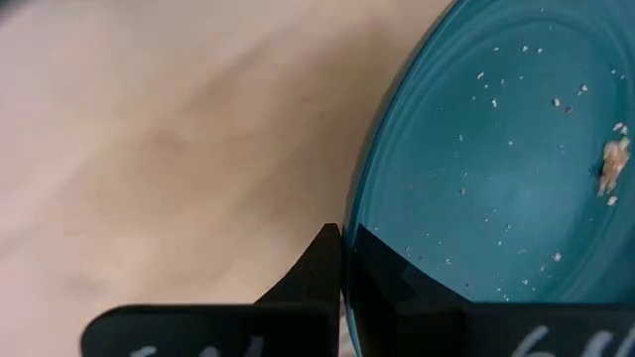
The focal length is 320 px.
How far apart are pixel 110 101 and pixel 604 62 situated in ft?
0.654

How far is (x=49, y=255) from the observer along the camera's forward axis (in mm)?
122

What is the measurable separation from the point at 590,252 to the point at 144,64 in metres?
0.222

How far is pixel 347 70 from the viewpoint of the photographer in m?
0.148

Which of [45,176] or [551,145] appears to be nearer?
[45,176]

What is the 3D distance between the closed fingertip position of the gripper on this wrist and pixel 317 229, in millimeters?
53

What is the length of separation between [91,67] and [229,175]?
6.3cm

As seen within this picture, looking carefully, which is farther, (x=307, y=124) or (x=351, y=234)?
(x=307, y=124)

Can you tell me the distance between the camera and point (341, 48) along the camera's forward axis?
14.5 cm

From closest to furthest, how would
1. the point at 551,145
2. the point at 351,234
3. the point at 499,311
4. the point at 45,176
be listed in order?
the point at 499,311, the point at 351,234, the point at 45,176, the point at 551,145

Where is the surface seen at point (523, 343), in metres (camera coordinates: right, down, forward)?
(0.023, 0.018, 0.036)

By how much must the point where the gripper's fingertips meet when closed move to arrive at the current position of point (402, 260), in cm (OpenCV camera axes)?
(1.0, 0.1, -3.2)

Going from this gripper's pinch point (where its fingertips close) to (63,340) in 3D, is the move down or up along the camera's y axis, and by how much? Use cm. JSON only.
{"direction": "down", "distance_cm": 4.8}

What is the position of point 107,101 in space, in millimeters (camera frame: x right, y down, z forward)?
(-77, -29, 117)

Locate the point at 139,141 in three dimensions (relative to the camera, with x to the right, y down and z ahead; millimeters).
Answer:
(-69, -15, 124)

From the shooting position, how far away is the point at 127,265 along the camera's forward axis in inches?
5.25

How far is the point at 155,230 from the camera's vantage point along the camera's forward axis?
134 millimetres

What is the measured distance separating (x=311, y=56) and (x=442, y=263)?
104 millimetres

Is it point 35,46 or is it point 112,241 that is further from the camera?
point 112,241

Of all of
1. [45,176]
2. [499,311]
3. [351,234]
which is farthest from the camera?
[45,176]

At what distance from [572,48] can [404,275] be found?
125 mm

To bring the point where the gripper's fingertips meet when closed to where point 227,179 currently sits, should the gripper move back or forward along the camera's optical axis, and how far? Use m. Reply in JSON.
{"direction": "forward", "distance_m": 0.031}

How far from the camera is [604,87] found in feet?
0.455

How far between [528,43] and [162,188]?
0.153 meters

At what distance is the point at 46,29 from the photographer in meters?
0.106

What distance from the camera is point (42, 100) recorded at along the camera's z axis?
0.361 feet

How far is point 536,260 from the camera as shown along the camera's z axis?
0.151 m
